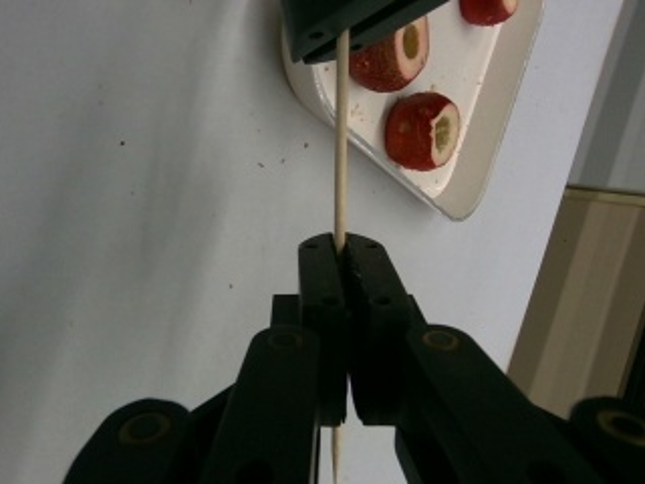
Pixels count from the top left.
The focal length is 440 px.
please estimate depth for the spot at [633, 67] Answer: 49.5 in
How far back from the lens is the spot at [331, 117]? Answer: 5.2 in
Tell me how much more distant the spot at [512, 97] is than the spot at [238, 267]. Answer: 3.6 in
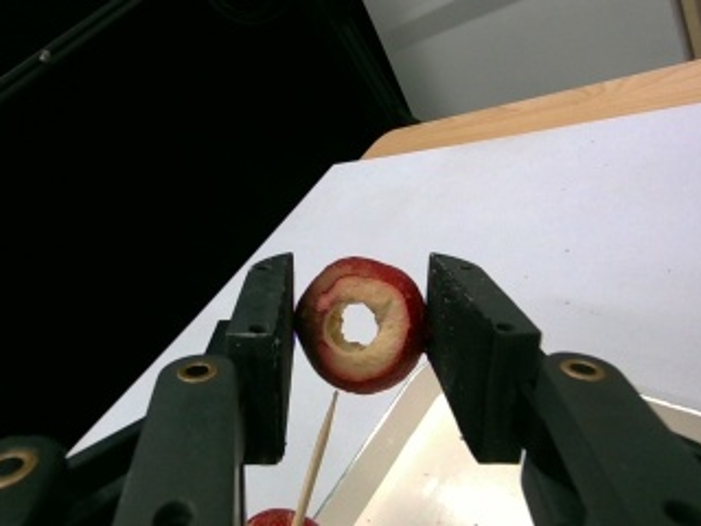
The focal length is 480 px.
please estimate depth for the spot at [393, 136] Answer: 24.5 in
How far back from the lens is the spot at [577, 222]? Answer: 11.9 in
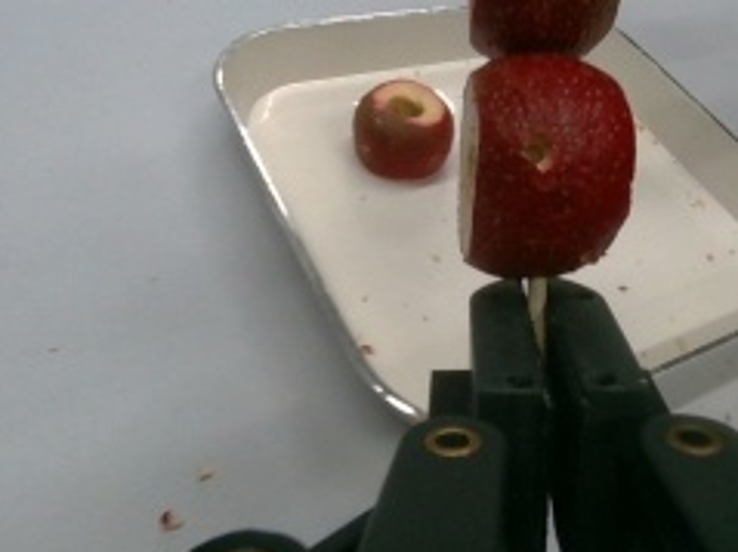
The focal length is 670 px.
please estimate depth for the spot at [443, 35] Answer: 9.4 in
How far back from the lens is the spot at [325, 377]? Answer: 6.2 in
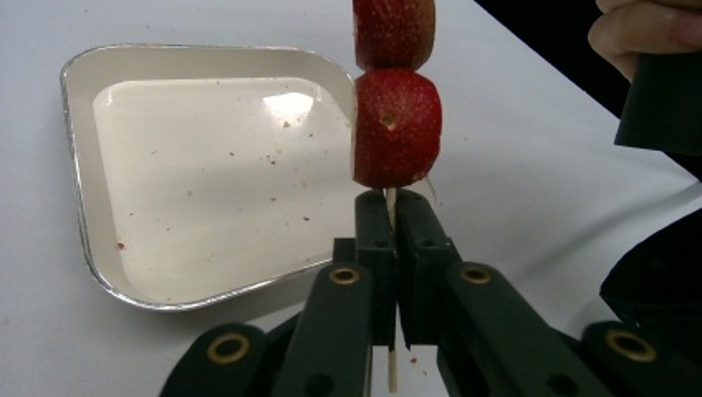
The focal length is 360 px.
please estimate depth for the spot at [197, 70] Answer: 8.2 in
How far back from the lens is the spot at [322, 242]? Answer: 6.5 in
